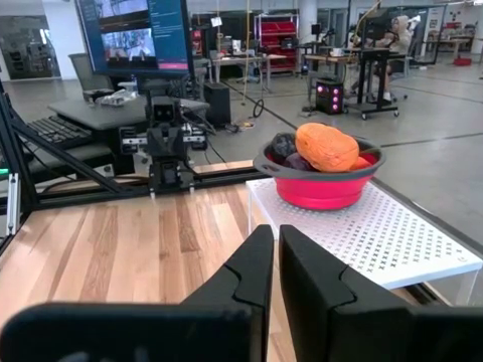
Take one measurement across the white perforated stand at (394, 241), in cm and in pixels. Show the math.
Real span ≈ 37.5 cm
Endpoints: (248, 182), (475, 275)
Span in the image = √((475 - 248)² + (275 - 182)²) = 245 px
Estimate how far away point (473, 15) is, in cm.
551.9
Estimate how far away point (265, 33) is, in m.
5.487
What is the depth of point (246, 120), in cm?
486.4
